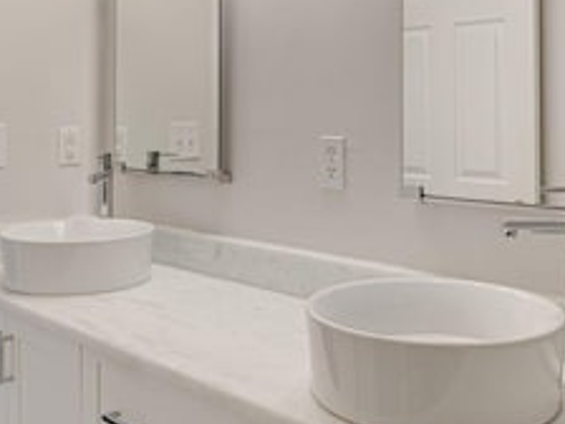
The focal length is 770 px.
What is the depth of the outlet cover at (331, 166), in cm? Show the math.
Opposite edges: (333, 135), (333, 190)
True size ≈ 11.6 cm
Apparent size = 190 − 135 = 55 px
Distance = focal length × true size / apparent size = 770 × 11.6 / 55 = 162.4 cm
